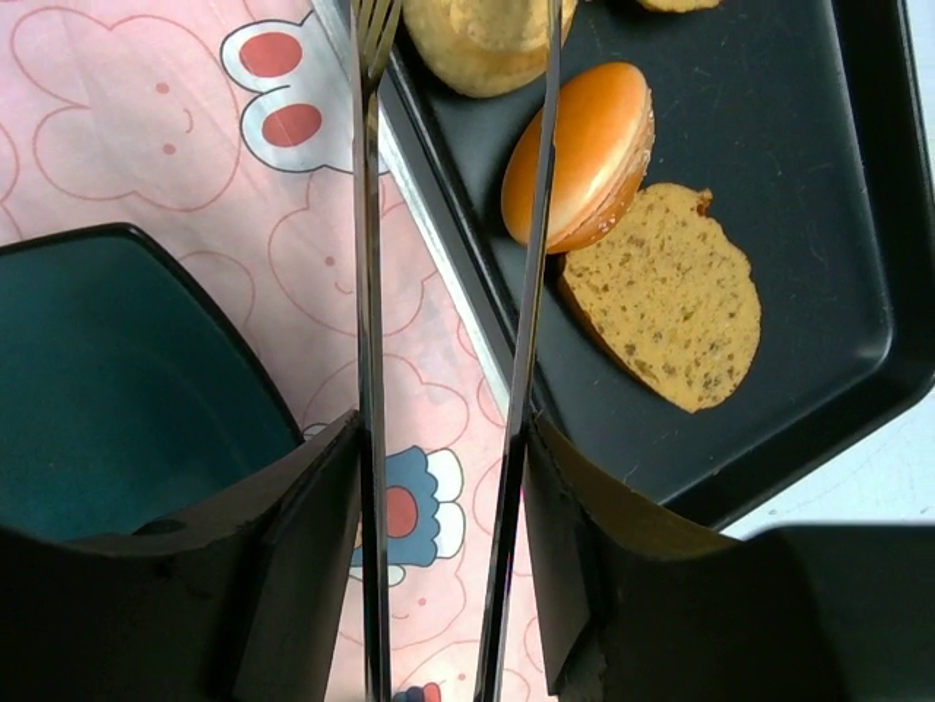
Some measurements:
Which way should I slide the picture under the crop box to centre the black tray seen at (786,101), left or right?
Left.
If the black tray seen at (786,101) were slid sideways to the nearer side edge of the photo, which edge would it reach, left or right?
Right.
